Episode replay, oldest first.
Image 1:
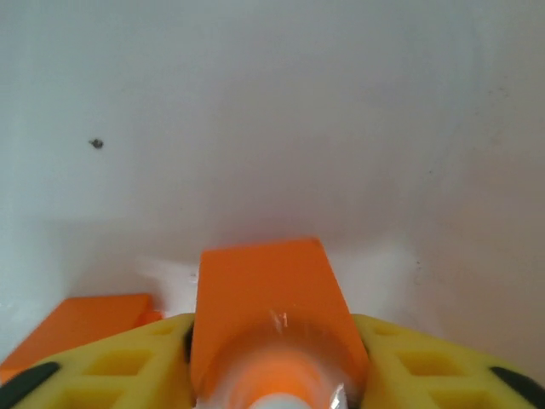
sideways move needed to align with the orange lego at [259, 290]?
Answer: Around 0.3cm to the left.
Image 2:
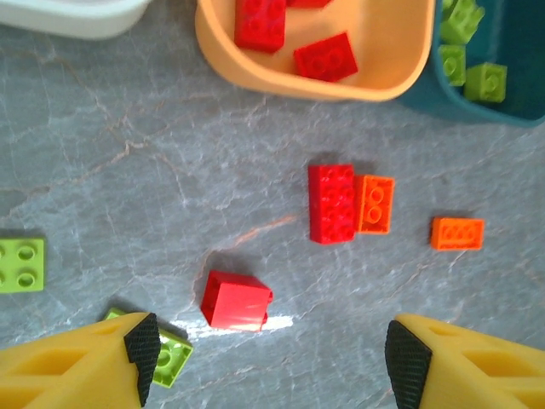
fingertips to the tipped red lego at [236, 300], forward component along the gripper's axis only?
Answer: 10.8cm along the approach axis.
